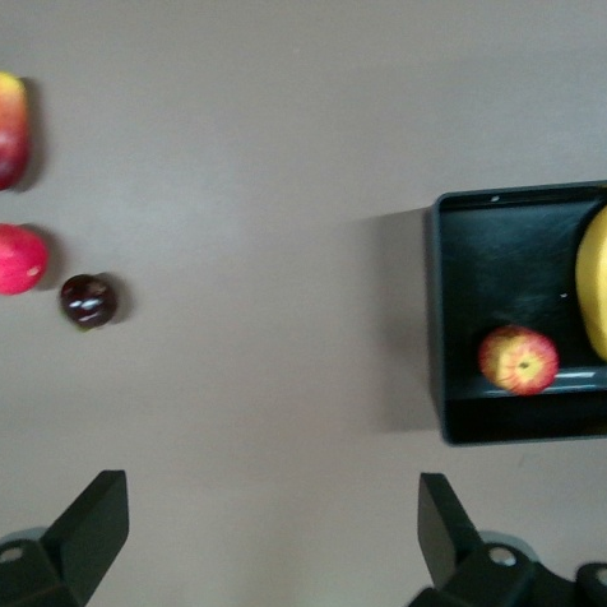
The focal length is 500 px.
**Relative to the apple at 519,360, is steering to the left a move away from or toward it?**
away from

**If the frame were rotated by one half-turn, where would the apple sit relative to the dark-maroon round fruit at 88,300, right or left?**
left

